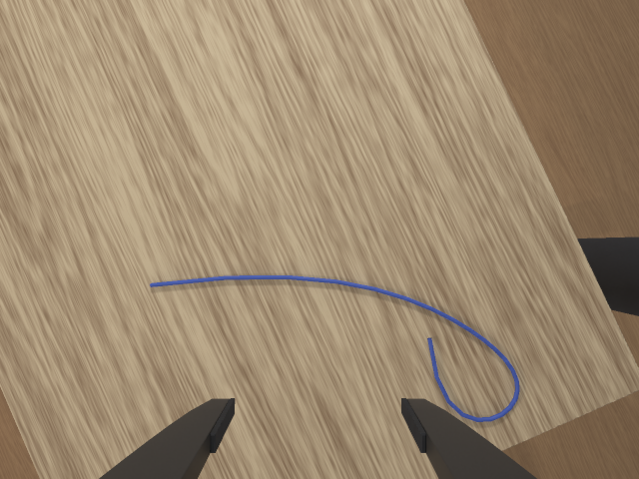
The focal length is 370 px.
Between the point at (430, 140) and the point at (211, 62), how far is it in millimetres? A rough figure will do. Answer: 221 mm or so.
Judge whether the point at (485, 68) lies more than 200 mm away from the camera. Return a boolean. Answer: True
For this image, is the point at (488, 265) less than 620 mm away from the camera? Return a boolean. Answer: True
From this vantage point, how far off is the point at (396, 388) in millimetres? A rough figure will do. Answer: Maybe 340 mm.
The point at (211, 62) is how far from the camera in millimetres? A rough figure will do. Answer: Roughly 348 mm from the viewpoint.
